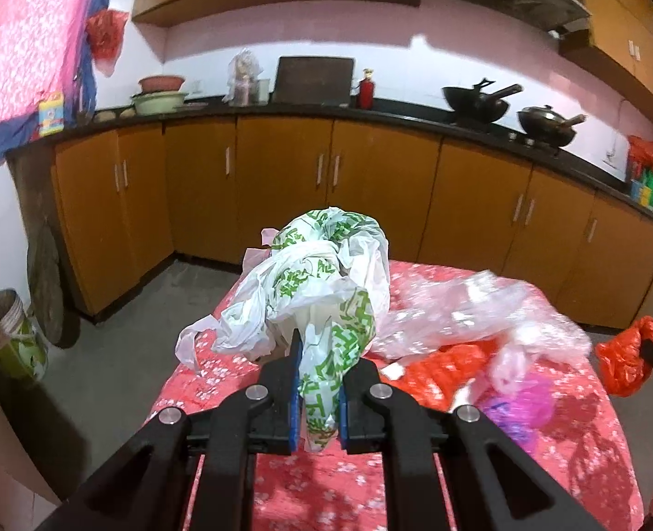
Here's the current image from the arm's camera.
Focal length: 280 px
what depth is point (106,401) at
About 62.1 centimetres.
